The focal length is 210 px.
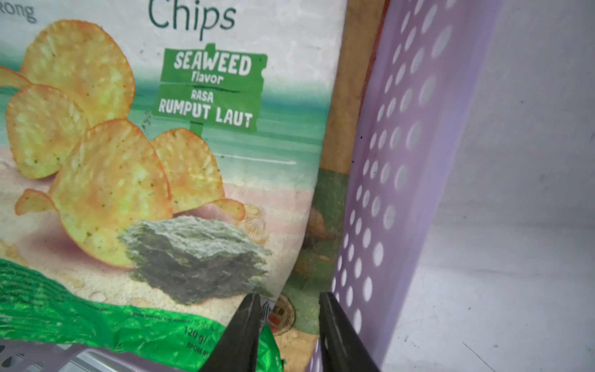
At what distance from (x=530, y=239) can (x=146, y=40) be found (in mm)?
242

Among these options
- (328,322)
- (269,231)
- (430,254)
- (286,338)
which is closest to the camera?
(328,322)

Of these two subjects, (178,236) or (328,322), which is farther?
(178,236)

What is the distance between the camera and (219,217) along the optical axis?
0.099 m

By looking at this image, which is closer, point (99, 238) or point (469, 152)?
point (99, 238)

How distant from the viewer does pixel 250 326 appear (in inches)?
2.89

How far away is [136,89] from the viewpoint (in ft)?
0.314

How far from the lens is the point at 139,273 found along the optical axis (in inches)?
4.22

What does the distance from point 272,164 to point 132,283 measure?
0.095 meters

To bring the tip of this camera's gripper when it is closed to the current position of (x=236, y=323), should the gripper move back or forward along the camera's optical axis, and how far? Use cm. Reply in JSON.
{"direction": "back", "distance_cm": 2.3}

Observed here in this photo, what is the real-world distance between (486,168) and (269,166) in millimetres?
141

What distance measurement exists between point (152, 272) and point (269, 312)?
0.064m

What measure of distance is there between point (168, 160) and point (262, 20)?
0.071 metres

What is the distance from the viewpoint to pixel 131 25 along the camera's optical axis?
93 millimetres

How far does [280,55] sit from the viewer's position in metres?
0.087

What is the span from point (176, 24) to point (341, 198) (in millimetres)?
107

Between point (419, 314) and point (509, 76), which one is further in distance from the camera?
point (419, 314)

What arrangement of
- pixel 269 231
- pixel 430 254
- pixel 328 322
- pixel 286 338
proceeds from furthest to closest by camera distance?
pixel 430 254
pixel 286 338
pixel 269 231
pixel 328 322

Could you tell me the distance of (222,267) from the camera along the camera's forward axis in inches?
3.99

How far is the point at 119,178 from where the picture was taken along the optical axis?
0.327 ft

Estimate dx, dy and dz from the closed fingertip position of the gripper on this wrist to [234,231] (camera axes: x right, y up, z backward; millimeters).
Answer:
(-27, 31, -4)

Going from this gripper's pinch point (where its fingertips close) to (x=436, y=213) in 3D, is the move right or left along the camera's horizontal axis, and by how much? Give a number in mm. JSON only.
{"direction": "right", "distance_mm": 99}

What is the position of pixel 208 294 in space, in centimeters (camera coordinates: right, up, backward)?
(-4.1, -5.1, -10.4)

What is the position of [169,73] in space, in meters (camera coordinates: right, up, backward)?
(-0.053, 0.047, -0.092)

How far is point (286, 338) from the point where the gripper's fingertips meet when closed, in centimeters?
4.1

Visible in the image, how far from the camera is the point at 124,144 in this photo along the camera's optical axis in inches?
3.87

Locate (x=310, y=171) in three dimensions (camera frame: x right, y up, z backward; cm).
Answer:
(1.0, 0.6, -9.9)
